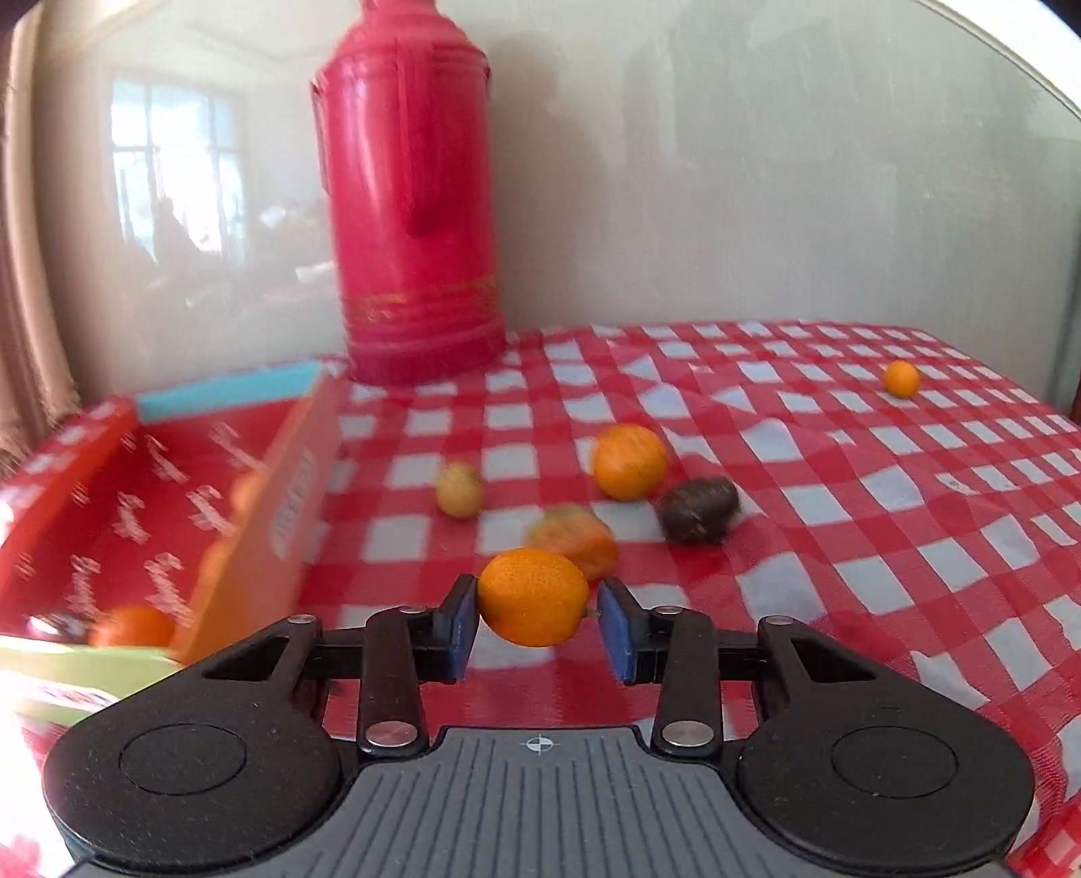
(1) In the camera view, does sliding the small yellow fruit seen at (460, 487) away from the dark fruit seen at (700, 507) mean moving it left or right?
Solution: left
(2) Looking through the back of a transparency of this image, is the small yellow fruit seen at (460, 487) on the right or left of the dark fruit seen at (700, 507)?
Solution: right
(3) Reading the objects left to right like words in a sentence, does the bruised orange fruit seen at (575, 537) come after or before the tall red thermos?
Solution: after
